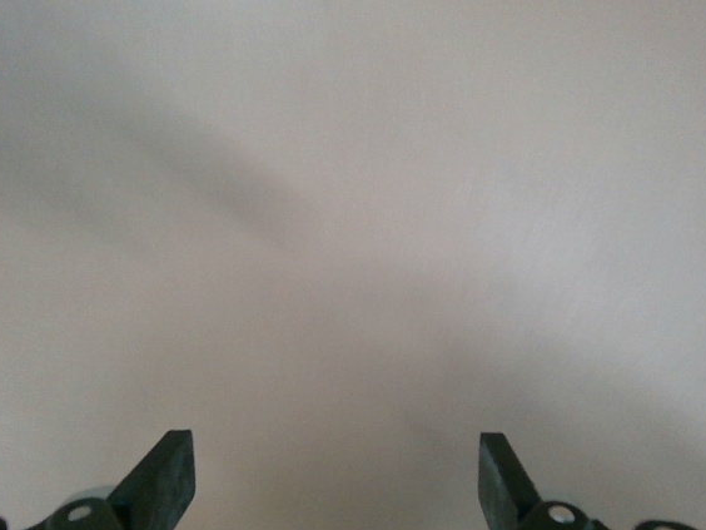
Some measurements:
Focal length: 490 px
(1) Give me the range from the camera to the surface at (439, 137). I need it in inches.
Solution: Its depth is about 12.1 in.
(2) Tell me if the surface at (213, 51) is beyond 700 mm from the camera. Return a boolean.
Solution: False
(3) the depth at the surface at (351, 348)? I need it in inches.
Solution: Its depth is about 13.6 in.
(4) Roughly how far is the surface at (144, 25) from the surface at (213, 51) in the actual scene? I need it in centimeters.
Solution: Around 4.1 cm, point to point.
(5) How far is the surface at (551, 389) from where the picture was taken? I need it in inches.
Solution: Somewhere near 14.1 in.
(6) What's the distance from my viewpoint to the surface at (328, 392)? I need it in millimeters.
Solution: 353 mm from the camera.
